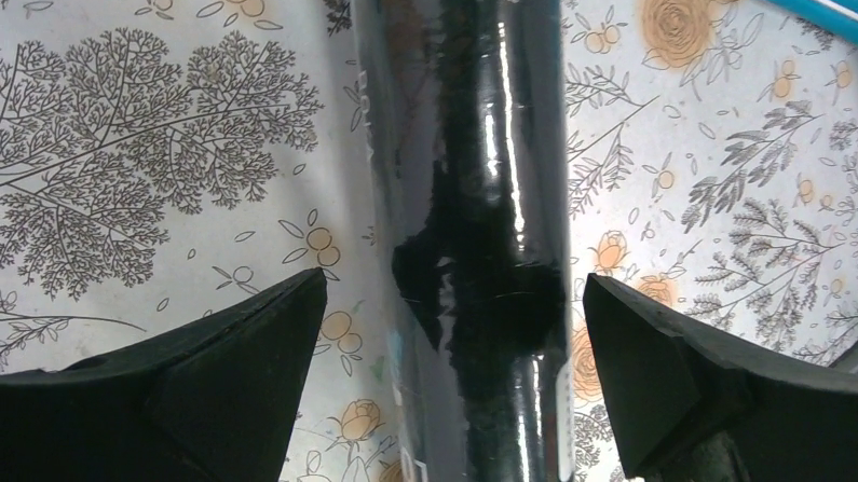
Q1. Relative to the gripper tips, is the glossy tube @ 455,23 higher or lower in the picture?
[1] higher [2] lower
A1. [1] higher

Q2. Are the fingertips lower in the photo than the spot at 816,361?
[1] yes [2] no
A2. [2] no

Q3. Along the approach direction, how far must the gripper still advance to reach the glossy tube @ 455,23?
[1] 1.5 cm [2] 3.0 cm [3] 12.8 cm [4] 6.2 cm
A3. [2] 3.0 cm

